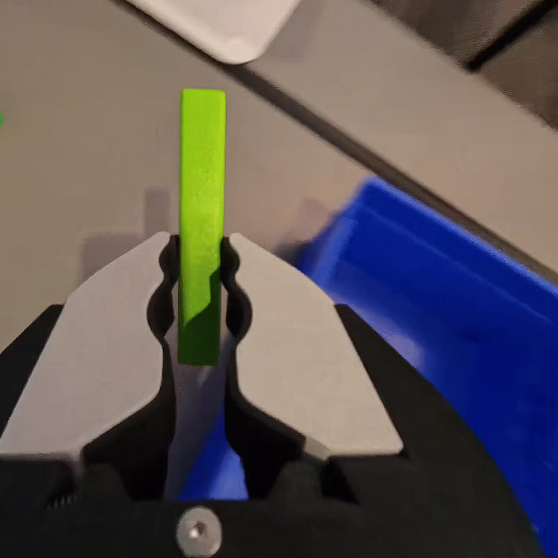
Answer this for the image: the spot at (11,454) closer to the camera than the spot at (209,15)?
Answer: yes
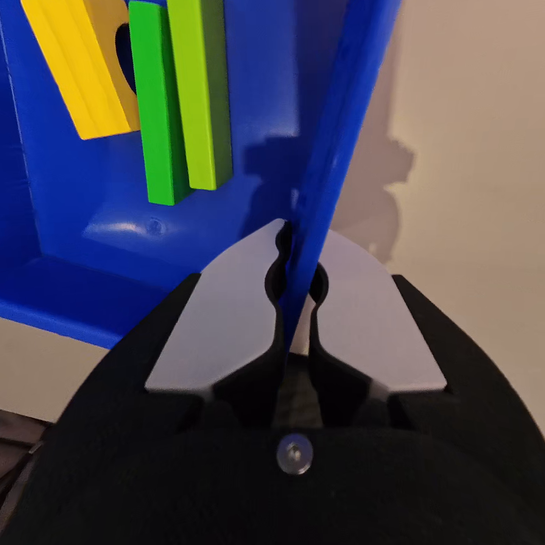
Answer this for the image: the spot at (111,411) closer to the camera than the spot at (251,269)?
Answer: yes
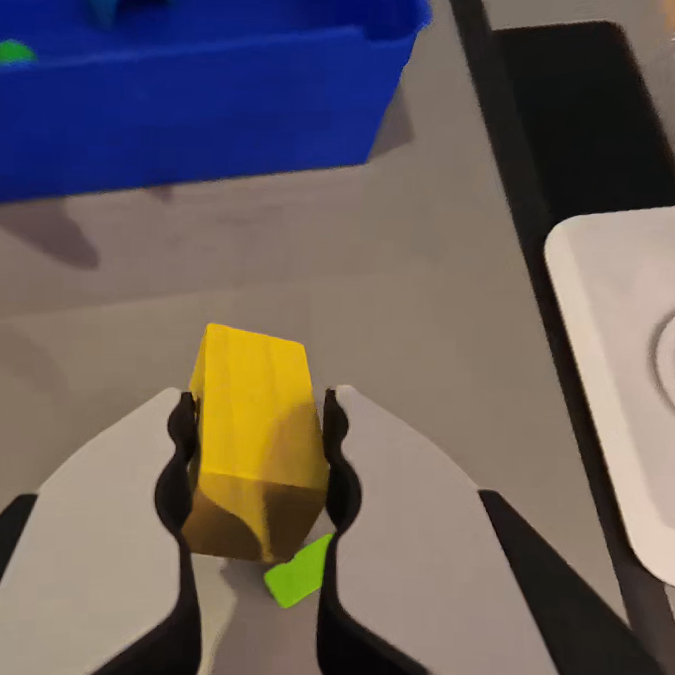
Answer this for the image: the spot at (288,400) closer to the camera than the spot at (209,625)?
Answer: yes
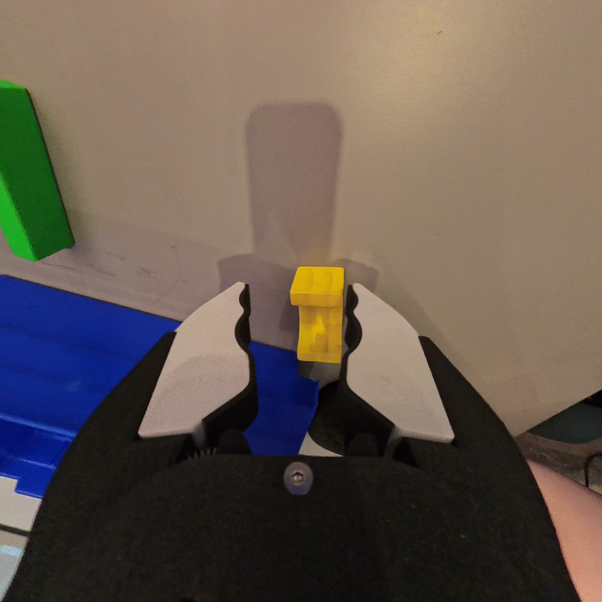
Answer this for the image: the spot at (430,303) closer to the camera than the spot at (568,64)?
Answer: no
